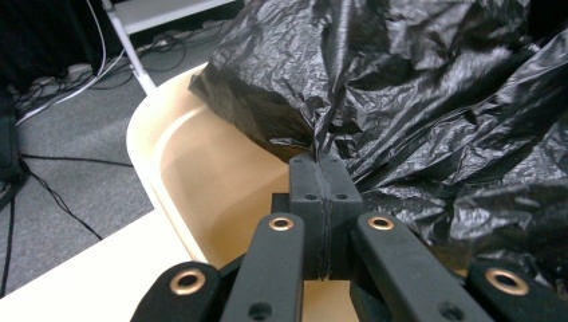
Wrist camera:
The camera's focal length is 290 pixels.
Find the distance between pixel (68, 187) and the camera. Close to 120.7 centimetres.
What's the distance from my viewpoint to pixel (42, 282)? About 37.2 centimetres.
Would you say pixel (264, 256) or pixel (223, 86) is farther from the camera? That would be pixel (223, 86).
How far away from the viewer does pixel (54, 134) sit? 139.4 centimetres, roughly.
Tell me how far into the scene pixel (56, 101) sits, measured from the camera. Roughly 154.1 centimetres.
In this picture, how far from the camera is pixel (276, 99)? Maybe 10.7 centimetres.
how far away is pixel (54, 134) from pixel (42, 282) The distance is about 133.0 centimetres.
